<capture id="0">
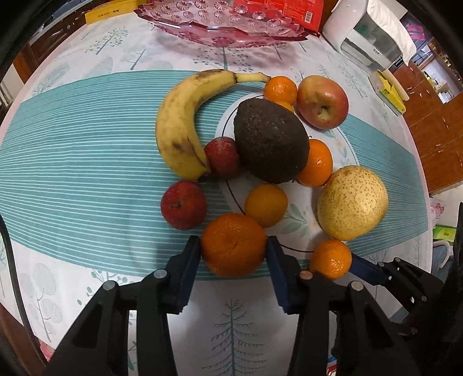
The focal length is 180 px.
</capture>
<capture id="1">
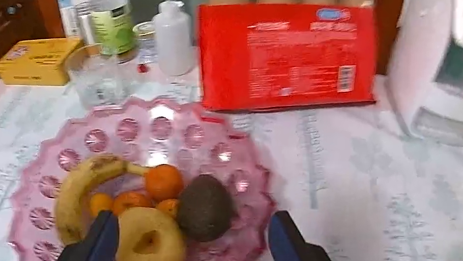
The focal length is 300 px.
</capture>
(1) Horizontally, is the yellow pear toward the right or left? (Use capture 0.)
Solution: Right
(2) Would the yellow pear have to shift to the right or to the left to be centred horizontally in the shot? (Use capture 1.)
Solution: Right
